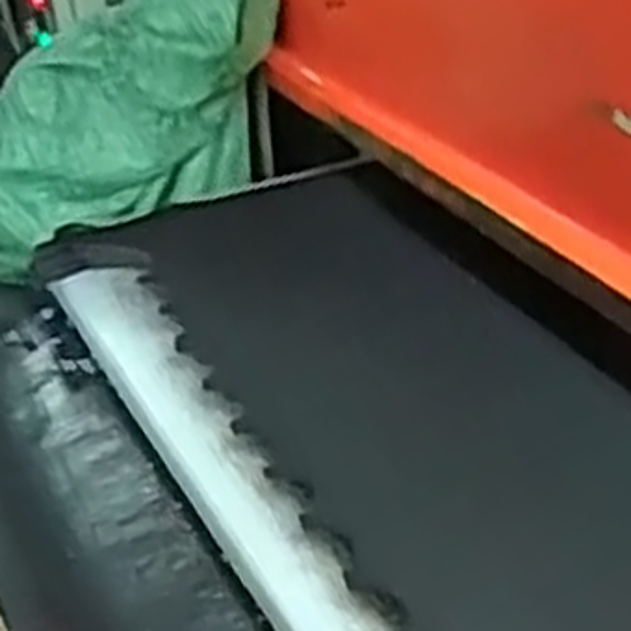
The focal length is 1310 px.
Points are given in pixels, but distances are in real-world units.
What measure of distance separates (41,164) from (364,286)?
304 mm

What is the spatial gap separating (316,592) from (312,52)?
2.109 ft

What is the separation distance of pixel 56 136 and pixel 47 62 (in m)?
0.060

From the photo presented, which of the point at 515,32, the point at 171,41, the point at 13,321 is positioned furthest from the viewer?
the point at 171,41

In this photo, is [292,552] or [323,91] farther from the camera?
[323,91]

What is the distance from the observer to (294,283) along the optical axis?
1075 mm

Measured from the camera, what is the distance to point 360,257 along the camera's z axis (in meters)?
1.089

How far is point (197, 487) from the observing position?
2.689ft

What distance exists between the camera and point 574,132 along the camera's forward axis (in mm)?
954

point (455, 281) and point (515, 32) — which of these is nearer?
point (515, 32)

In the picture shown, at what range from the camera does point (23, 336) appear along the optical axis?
102.0cm

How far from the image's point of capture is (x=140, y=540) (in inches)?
31.96

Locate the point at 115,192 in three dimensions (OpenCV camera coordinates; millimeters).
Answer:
(-178, -108, 1197)

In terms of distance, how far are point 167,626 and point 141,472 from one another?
16.1cm

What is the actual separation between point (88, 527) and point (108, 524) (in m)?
0.013

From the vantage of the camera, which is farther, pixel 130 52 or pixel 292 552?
pixel 130 52

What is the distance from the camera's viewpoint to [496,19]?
3.040 feet

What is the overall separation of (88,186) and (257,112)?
0.534ft

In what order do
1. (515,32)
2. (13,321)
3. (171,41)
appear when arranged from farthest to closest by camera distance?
(171,41) → (13,321) → (515,32)

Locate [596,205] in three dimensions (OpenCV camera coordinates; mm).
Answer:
(217, -84, 1028)

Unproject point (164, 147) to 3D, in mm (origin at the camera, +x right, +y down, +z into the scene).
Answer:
(-133, -145, 1181)

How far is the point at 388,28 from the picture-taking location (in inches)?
43.41

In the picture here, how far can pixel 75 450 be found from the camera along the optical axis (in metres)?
0.906
